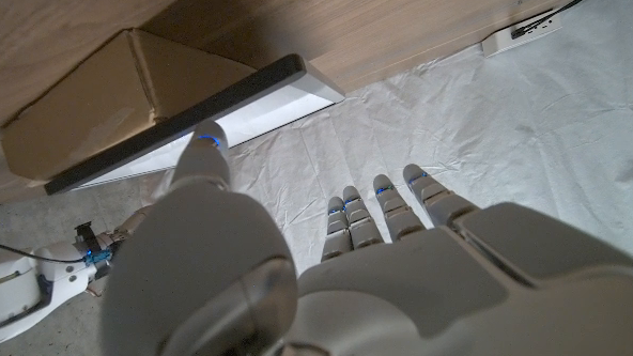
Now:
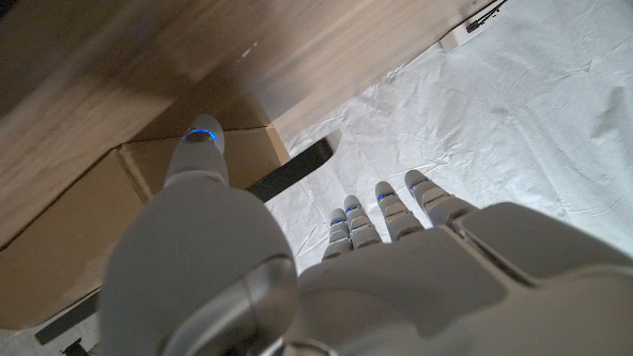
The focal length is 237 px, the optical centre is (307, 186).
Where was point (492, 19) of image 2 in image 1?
[541, 30]
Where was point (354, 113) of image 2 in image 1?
[376, 98]
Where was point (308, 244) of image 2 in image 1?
[304, 214]
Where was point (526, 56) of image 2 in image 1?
[569, 78]
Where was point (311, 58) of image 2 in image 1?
[321, 1]
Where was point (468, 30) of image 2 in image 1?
[513, 36]
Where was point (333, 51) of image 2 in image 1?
[344, 2]
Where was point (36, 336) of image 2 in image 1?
[45, 186]
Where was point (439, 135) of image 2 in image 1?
[457, 140]
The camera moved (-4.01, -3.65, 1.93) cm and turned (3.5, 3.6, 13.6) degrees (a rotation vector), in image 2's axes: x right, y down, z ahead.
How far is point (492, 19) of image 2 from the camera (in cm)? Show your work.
In image 1: (541, 30)
Lens distortion: small, but non-square pixels can throw off triangulation
Estimated depth ≈ 62.2 cm
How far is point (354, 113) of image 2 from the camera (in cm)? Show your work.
In image 1: (376, 98)
Lens distortion: small, but non-square pixels can throw off triangulation
Estimated depth ≈ 76.6 cm
